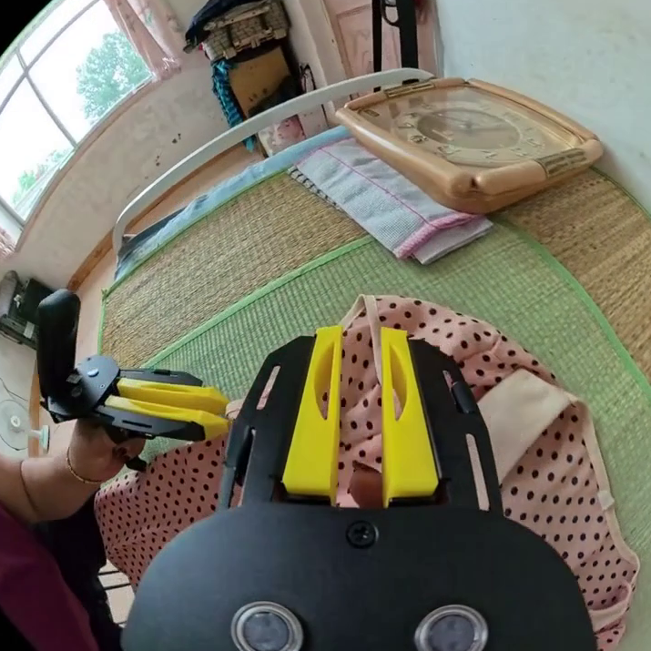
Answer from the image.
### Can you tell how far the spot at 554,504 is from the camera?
The spot at 554,504 is at a depth of 123 mm.

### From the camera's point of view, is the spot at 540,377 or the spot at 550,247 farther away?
Given the spot at 550,247 and the spot at 540,377, the farther one from the lens is the spot at 550,247.

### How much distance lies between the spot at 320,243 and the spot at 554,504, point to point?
The estimated distance from the spot at 554,504 to the spot at 320,243 is 392 mm.

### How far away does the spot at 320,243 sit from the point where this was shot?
Relative to the camera, the spot at 320,243 sits at a depth of 335 mm.

